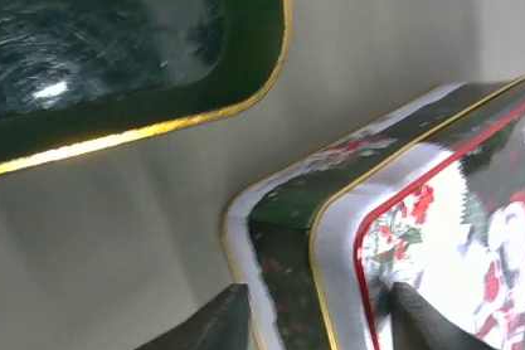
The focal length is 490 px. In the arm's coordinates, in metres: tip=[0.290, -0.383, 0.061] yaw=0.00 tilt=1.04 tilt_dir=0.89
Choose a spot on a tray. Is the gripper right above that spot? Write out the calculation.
Tray: at (47, 56)
Where the gripper would land: (318, 295)
Offset right in the picture ≈ -0.059 m
Offset up in the picture ≈ 0.068 m
Picture right, in the arm's axes = (cos(yaw), sin(yaw)) = (cos(0.00), sin(0.00)) = (1.000, 0.000)
Picture up, in the arm's axes = (-sin(yaw), cos(yaw)) = (0.000, 1.000)
Move = offset right × picture right + offset up × picture up = -0.059 × (1.000, 0.000) + 0.068 × (0.000, 1.000) = (-0.059, 0.068) m
New position = tip + move = (0.290, -0.383) + (-0.059, 0.068) = (0.231, -0.315) m
Distance to move = √((-0.059)² + 0.068²) = 0.090 m
Lined up (within 0.02 m)? 0.090 ≥ 0.02, so no
